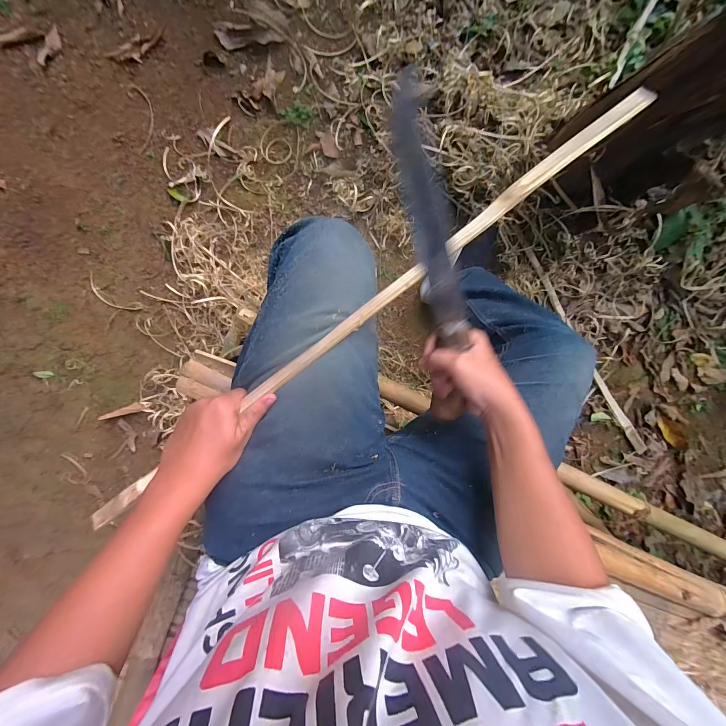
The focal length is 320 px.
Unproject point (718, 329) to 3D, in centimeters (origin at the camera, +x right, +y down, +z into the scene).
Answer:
(118.1, -11.2, 107.4)

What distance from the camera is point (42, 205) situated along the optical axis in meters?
0.872

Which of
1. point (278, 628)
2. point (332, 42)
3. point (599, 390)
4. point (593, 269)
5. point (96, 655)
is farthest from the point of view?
point (599, 390)

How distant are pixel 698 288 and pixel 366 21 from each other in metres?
1.257

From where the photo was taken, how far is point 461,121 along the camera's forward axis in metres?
0.739

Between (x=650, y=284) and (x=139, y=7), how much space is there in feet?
5.206

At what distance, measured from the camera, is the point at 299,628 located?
21.3cm

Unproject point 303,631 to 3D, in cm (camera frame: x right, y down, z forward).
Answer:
(-3.9, 17.7, 21.3)

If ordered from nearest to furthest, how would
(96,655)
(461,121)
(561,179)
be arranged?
(96,655)
(561,179)
(461,121)

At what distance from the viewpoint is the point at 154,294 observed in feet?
2.977

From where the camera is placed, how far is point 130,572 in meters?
0.276

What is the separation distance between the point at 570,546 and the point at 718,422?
52.62 inches

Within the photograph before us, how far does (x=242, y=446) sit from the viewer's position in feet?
1.158

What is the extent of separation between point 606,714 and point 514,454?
0.615ft

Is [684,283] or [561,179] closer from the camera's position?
[561,179]

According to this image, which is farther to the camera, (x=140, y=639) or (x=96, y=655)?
(x=140, y=639)

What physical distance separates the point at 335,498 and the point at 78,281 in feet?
3.324

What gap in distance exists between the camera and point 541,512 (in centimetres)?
32.1

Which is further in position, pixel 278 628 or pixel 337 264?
pixel 337 264

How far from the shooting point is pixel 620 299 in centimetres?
99.0

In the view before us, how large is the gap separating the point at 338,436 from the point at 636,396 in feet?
3.859

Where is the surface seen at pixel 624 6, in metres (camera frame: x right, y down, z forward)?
(0.634, -0.867, 0.786)

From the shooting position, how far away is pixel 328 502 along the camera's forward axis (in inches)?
13.63
